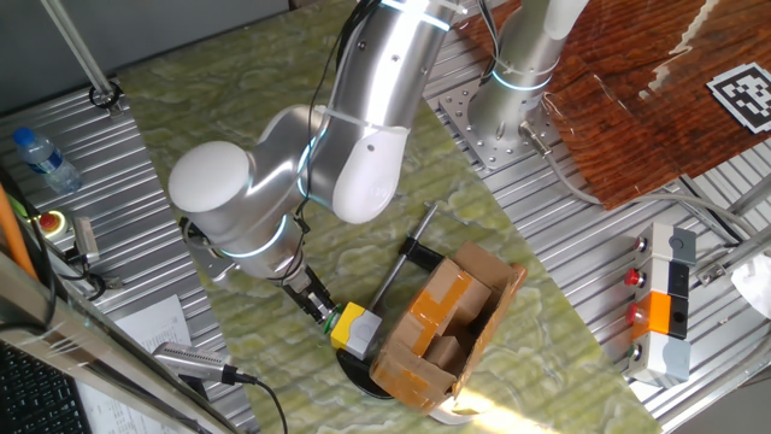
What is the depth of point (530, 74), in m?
1.043
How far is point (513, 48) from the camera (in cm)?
101.0
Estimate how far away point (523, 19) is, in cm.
95.9
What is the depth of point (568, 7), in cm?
89.1
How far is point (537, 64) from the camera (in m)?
1.021
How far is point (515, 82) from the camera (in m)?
1.070
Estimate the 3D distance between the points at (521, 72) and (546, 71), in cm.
4.9
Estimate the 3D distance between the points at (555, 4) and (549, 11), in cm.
2.0
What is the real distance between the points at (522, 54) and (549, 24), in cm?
8.7
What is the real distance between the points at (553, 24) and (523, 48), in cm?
7.8
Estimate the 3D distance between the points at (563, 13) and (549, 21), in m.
0.026
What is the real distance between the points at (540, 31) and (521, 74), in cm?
10.5
